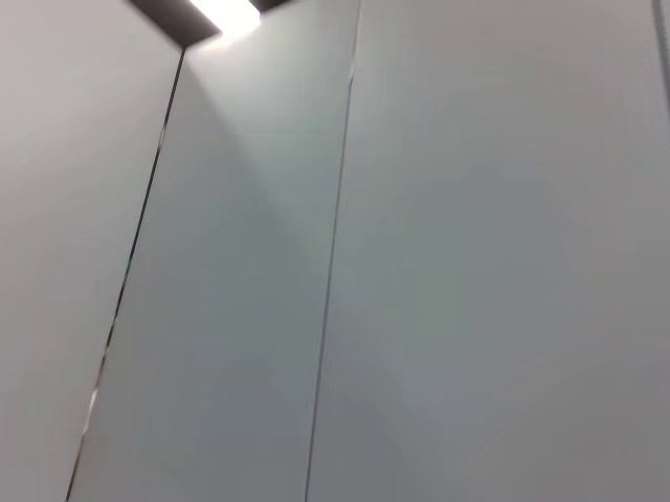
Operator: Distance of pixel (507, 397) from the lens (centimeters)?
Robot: 59.4 centimeters
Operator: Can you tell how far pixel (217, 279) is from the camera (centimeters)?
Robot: 87.1 centimeters
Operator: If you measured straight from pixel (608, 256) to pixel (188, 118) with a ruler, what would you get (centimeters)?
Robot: 73.9 centimeters
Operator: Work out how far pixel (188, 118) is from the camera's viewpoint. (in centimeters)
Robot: 107.9 centimeters
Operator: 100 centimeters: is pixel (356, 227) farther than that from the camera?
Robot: no
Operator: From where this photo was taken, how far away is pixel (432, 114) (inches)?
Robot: 30.9 inches
